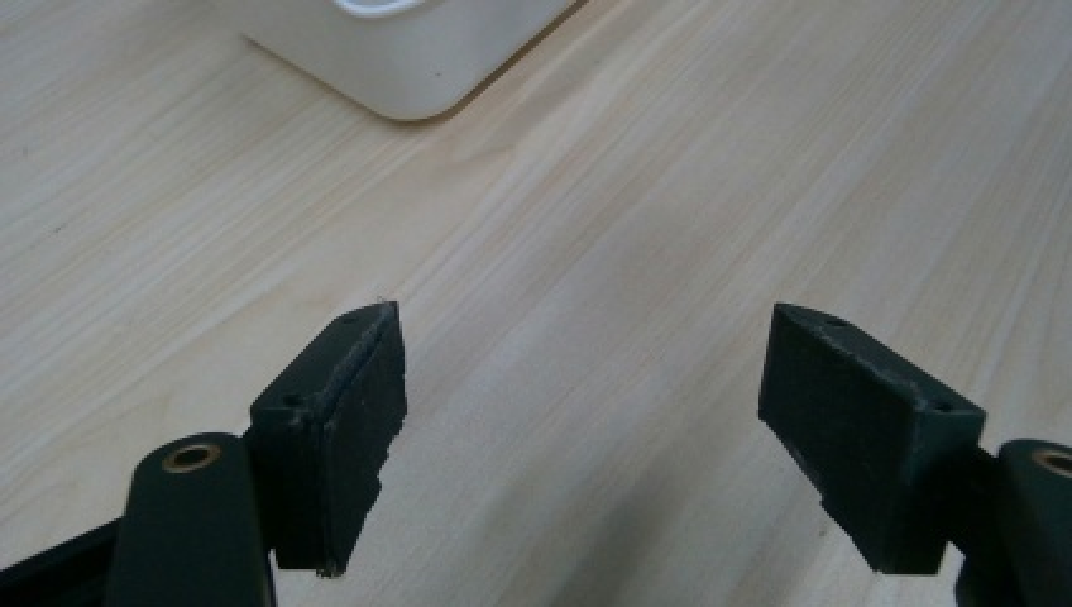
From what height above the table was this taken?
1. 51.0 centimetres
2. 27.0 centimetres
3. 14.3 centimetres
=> 3.
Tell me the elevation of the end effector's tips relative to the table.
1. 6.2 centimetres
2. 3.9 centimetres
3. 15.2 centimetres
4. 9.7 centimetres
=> 2.
